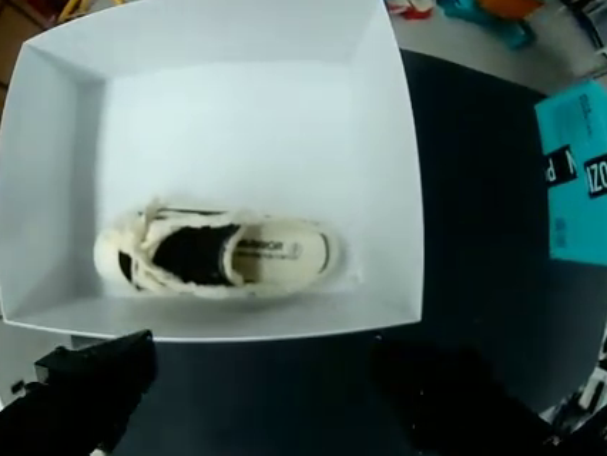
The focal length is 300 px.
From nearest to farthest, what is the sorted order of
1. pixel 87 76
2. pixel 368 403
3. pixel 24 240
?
pixel 24 240, pixel 87 76, pixel 368 403

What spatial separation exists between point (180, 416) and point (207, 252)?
0.818ft

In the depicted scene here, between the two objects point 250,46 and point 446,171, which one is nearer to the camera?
point 250,46

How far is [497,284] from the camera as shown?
0.394 metres

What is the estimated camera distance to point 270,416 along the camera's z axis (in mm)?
341

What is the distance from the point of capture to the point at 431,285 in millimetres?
373

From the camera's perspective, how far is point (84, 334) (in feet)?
0.592

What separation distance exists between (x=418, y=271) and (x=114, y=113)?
15.07 inches

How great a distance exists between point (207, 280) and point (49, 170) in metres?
0.232

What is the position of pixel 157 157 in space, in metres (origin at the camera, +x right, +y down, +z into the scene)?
(-0.170, -0.085, 0.319)

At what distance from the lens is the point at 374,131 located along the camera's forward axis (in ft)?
0.969

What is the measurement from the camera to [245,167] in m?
0.335

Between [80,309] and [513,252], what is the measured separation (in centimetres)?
59.4

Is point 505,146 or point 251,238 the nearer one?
point 251,238

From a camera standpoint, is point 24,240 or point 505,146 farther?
point 505,146

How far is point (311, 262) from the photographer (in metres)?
0.309

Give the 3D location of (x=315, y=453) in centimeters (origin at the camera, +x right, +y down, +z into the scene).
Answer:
(3.0, 32.8, 35.1)

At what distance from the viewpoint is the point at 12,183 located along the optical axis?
186mm

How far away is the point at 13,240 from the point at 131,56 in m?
0.246

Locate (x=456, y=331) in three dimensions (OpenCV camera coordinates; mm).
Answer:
(228, 147, 382)

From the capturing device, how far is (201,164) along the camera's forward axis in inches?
12.88

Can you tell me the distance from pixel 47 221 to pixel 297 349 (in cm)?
33.5

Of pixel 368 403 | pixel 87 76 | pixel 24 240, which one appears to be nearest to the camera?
pixel 24 240
